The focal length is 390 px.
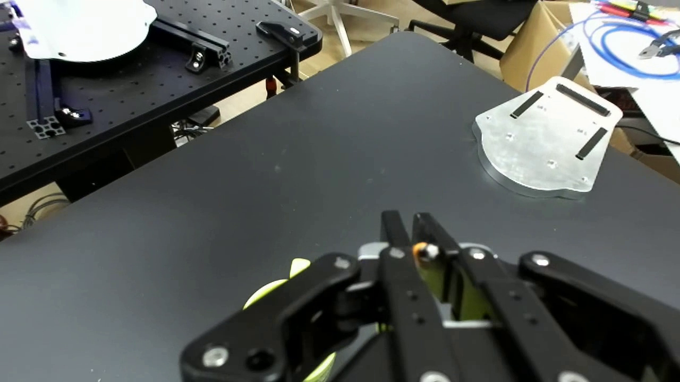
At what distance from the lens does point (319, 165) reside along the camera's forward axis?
54.8cm

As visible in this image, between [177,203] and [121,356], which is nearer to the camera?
[121,356]

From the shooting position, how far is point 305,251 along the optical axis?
0.468 meters

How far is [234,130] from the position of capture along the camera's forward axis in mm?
573

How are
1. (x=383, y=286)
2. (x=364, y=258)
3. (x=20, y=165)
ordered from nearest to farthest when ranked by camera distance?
(x=383, y=286) < (x=364, y=258) < (x=20, y=165)

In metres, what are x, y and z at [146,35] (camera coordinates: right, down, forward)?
(-0.313, -0.254, 0.626)

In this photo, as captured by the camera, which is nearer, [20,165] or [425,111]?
[20,165]

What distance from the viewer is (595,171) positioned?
22.07 inches

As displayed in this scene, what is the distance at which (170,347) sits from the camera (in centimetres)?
39.2

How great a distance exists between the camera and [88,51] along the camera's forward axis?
0.544 m

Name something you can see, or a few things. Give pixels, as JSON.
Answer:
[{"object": "mug", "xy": [299, 266]}]

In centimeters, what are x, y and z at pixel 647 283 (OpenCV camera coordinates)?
(37.9, 11.2, 48.3)

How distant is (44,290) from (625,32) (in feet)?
3.803

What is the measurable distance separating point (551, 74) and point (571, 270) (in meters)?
1.427

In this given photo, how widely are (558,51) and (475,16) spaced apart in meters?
0.331

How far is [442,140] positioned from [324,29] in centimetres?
165.4

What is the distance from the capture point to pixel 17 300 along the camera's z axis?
0.406m

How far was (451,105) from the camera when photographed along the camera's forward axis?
2.126 feet
